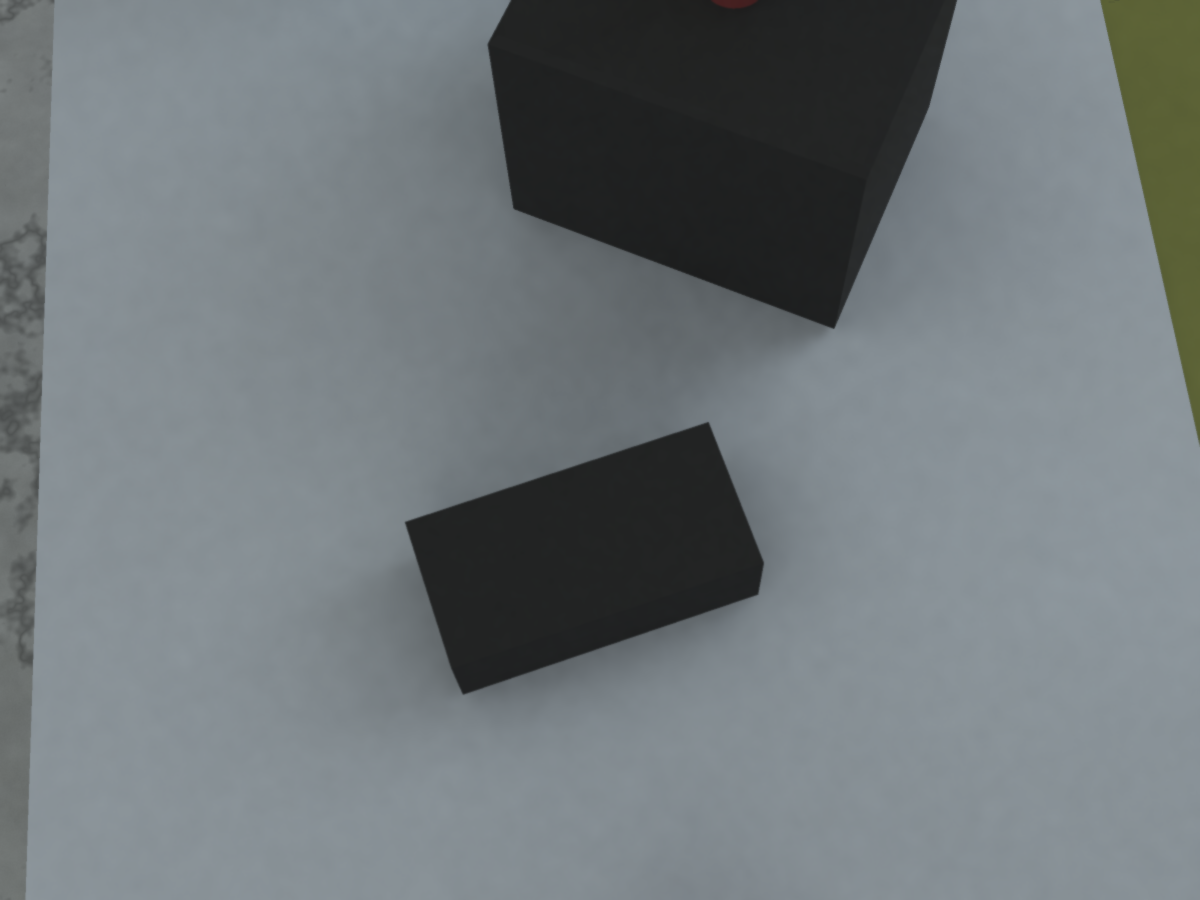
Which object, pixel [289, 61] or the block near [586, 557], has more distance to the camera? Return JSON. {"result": "pixel [289, 61]"}
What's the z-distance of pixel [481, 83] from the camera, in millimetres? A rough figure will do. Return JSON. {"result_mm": 499}
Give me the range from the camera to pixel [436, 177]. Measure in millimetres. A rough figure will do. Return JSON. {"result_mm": 489}
